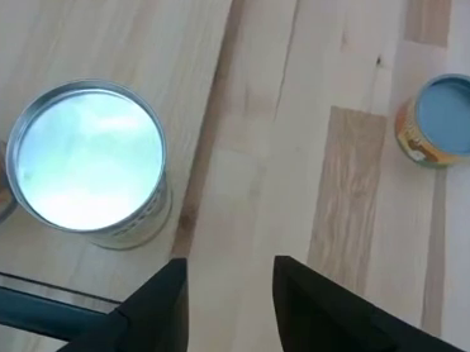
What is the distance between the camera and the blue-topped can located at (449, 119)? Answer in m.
approximately 0.306 metres
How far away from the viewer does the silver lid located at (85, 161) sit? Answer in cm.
approximately 17.6 centimetres
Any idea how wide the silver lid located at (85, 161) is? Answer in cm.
approximately 6.6 centimetres
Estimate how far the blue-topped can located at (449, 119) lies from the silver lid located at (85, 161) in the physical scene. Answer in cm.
approximately 27.6 centimetres
